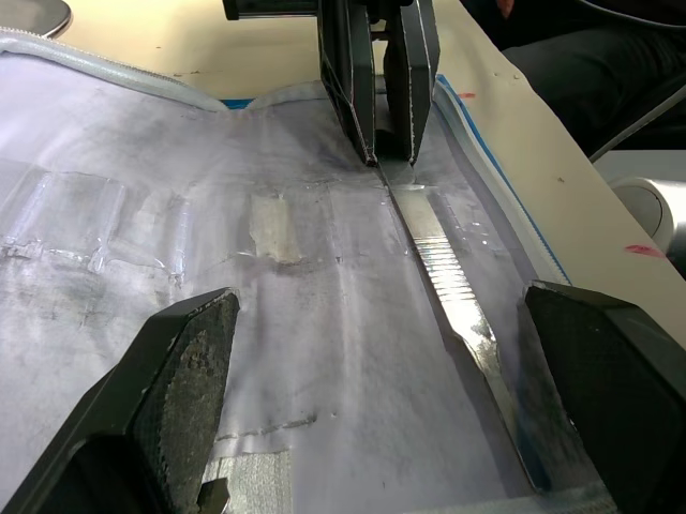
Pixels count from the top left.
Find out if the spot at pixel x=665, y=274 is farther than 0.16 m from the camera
no
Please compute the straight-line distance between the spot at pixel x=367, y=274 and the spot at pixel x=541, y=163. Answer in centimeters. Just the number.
8.5
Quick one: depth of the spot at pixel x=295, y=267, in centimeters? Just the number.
11.1
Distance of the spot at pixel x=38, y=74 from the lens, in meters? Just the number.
0.147
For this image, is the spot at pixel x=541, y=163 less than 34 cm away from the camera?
yes
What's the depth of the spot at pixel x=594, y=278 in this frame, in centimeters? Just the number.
11.5
